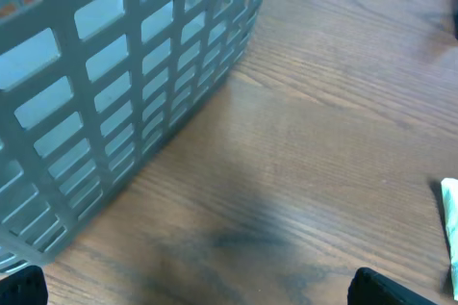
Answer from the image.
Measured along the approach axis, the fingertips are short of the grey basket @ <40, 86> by 5 cm.
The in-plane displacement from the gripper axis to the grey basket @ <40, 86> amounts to 6 cm left and 5 cm up.
